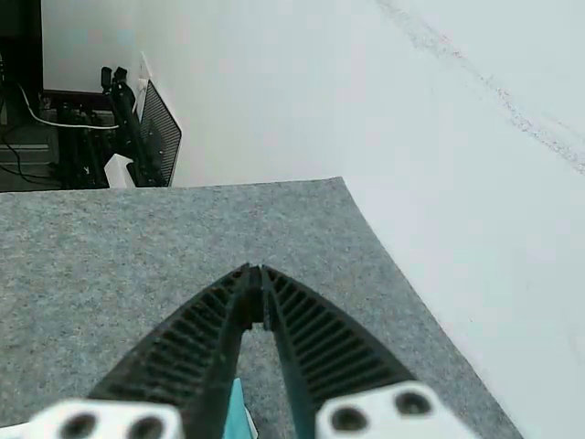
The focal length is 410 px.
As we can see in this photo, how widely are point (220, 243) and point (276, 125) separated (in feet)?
1.074

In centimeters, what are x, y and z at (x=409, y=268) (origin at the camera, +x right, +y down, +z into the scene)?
(14.4, 6.4, 48.8)

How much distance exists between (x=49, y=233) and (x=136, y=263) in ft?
0.269

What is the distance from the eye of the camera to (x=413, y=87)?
46.4 cm

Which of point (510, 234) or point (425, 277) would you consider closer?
point (510, 234)

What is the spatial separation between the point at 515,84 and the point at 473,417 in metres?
0.305

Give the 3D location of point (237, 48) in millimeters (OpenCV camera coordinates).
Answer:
(-95, -315, 792)

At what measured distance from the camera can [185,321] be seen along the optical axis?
0.101m

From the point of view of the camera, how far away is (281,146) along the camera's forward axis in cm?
69.8

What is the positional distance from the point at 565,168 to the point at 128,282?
0.385 meters

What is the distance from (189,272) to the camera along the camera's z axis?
0.404 meters

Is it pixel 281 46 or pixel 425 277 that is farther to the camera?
pixel 281 46

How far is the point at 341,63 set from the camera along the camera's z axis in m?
0.561

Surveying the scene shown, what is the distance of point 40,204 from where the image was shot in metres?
0.401

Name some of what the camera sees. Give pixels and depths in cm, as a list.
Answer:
- white wall (385, 110): 50.1 cm

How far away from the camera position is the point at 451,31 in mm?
419

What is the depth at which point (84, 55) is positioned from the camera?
48.10 inches

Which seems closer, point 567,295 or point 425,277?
point 567,295
